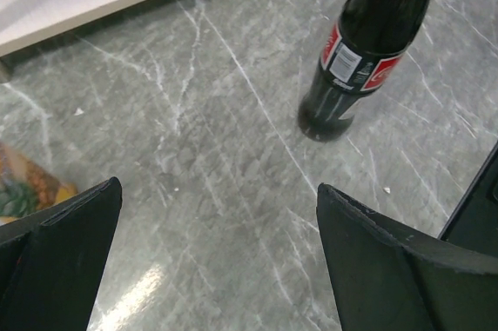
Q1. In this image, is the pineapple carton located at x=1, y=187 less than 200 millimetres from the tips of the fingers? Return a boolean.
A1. true

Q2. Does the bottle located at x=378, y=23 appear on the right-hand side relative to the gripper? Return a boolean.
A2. true

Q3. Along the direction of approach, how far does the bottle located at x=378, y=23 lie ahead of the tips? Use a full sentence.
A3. Looking down the gripper's axis, the fingertips are behind the bottle located at x=378, y=23 by 14.7 centimetres.

